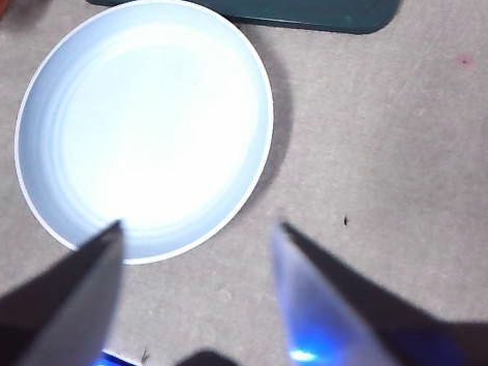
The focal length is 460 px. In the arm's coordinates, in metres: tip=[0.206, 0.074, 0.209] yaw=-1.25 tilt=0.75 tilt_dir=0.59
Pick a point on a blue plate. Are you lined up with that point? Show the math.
Blue plate: pixel (146, 127)
Spot straight below the gripper: (272, 286)
Gap right in the image ≈ -0.092 m
Gap up in the image ≈ 0.118 m
Image right, in the arm's axes = (cos(yaw), sin(yaw)) = (cos(-1.25), sin(-1.25)) = (0.315, -0.949)
Image up, in the arm's axes = (-sin(yaw), cos(yaw)) = (0.949, 0.315)
Move = gap right × image right + gap up × image up = -0.092 × (0.315, -0.949) + 0.118 × (0.949, 0.315) = (0.083, 0.124) m
New position = tip + move = (0.206, 0.074) + (0.083, 0.124) = (0.289, 0.198) m
Distance to move = √(0.083² + 0.124²) = 0.149 m
Lined up (within 0.02 m)? 0.149 ≥ 0.02, so no
